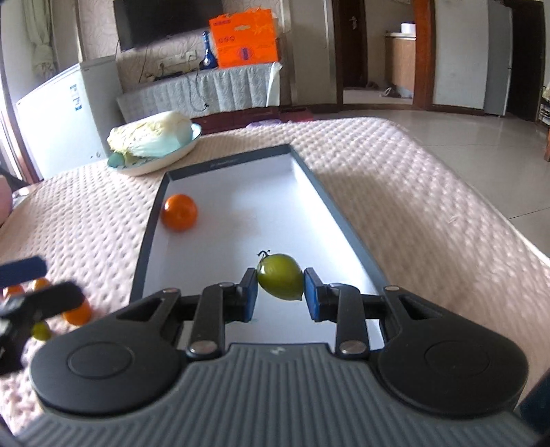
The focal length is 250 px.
Tell me the distance from the viewpoint to the point at <194, 61>. Tell me briefly.
=> Depth: 1.8 meters.
Which has more distance from the camera: the orange at <179, 212> or the green fruit at <280, 276>? Tell me briefly.
=> The orange.
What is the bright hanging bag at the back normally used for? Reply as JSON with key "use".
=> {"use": "carrying things"}
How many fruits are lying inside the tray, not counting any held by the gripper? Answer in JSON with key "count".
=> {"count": 1}
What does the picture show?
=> A black gripper holds a small green fruit over a white-floored tray on a quilted surface, with more fruit nearby and a room behind.
